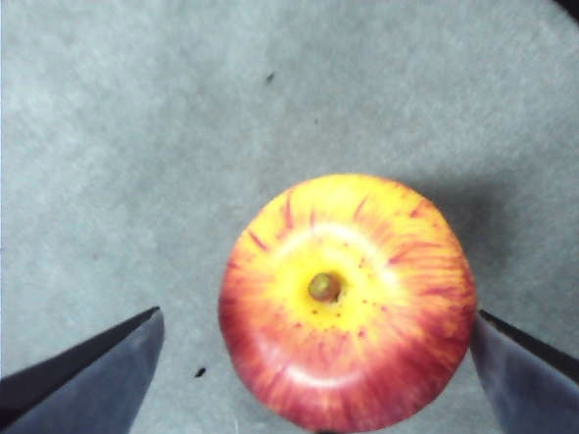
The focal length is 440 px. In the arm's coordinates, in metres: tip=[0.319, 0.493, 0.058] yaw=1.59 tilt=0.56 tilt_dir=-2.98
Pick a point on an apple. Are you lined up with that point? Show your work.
Apple: pixel (346, 302)
Going straight down, the gripper lands at: (320, 319)
Offset right in the picture ≈ 0.009 m
Offset up in the picture ≈ 0.005 m
Picture right, in the arm's axes = (cos(yaw), sin(yaw)) = (cos(1.59), sin(1.59)) = (-0.019, 1.000)
Picture up, in the arm's axes = (-sin(yaw), cos(yaw)) = (-1.000, -0.019)
Move = offset right × picture right + offset up × picture up = 0.009 × (-0.019, 1.000) + 0.005 × (-1.000, -0.019) = (-0.005, 0.009) m
Target = tip + move = (0.319, 0.493) + (-0.005, 0.009) = (0.314, 0.502) m
Length of the move = √((-0.005)² + 0.009²) = 0.010 m
Lined up (within 0.02 m)? 0.010 < 0.02, so yes
